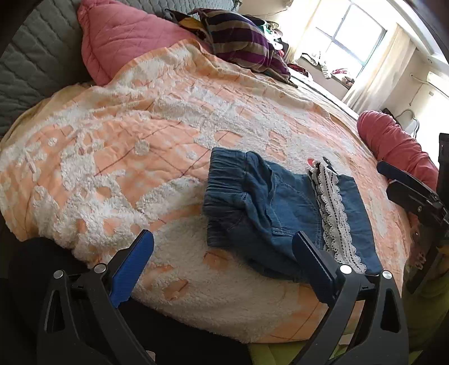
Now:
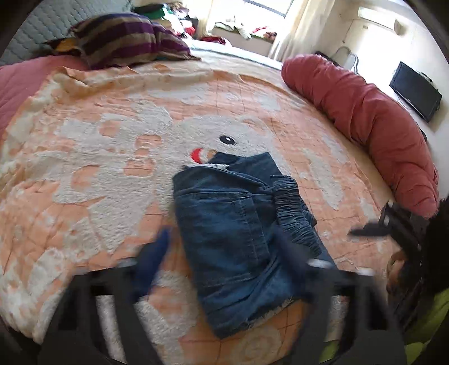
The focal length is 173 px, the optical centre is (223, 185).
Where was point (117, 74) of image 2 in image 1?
[240, 72]
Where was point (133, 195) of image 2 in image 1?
hidden
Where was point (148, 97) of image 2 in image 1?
[268, 103]
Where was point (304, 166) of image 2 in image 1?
[367, 201]
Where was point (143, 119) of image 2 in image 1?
[270, 119]
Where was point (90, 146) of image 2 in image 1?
[230, 118]
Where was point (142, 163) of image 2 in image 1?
[277, 150]
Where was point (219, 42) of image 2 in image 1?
[303, 73]
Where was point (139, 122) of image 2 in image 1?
[267, 119]
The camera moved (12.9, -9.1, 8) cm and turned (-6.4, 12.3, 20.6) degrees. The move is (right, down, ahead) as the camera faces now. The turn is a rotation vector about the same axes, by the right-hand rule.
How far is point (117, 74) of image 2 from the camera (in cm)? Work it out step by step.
In image 1: (240, 72)
Lens distortion: too large to triangulate
Depth by eye ≈ 36.9 cm
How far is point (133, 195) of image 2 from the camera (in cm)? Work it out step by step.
In image 1: hidden, so can't triangulate
Depth by eye ≈ 21.2 cm
